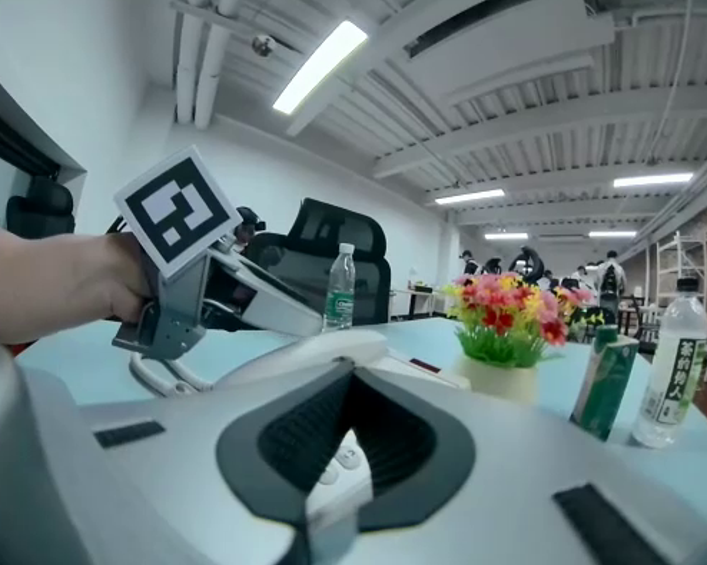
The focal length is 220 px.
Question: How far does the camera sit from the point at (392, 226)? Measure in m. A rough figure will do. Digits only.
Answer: 3.9

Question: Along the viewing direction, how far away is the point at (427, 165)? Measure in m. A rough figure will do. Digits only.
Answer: 3.3

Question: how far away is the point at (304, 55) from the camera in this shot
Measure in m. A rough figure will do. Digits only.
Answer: 1.5

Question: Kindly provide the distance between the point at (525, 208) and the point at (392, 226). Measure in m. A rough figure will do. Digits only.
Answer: 3.1

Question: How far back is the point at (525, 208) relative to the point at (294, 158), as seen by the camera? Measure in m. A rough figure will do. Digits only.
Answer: 1.1

